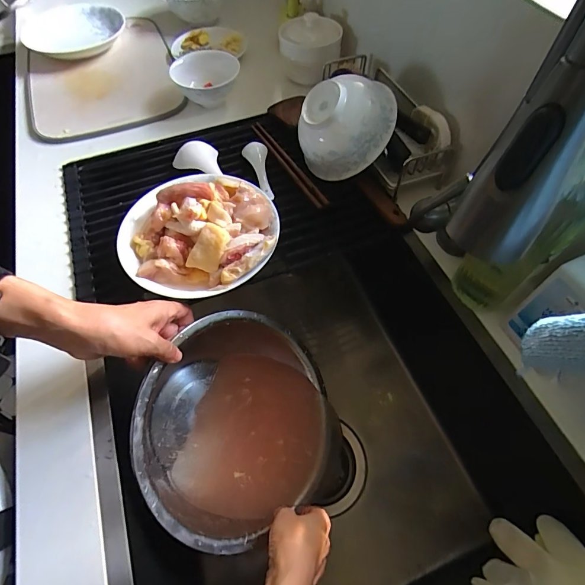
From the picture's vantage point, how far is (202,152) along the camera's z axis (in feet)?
1.839

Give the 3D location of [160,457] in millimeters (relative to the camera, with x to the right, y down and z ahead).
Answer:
(-174, 216, 475)

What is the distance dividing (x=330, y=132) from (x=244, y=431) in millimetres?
431

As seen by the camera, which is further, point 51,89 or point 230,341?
point 51,89

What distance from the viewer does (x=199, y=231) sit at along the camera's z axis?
0.431 m

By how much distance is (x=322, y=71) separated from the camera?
63.1 cm

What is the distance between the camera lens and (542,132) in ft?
0.566

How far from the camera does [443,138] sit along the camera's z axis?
0.488 metres

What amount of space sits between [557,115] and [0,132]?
1.315 m

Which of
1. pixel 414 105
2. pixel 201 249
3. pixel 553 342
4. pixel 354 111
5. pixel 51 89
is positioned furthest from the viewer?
pixel 51 89

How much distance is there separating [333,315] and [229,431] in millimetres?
268

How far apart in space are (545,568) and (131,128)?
0.792 metres

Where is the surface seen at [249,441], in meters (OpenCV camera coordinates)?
(-0.060, 0.208, 0.505)

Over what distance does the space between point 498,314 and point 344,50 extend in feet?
1.814

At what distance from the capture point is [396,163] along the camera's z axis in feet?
1.688

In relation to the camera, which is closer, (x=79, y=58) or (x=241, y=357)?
(x=241, y=357)

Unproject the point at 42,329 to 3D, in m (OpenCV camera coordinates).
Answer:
(-0.220, 0.033, 0.319)

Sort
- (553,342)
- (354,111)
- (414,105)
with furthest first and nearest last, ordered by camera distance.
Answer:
1. (414,105)
2. (354,111)
3. (553,342)

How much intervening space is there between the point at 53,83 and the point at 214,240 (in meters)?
0.601

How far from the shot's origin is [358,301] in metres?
0.619

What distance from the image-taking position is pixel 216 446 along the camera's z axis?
1.642ft

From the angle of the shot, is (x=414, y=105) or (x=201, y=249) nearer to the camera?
(x=201, y=249)

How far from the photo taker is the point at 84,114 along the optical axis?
670mm
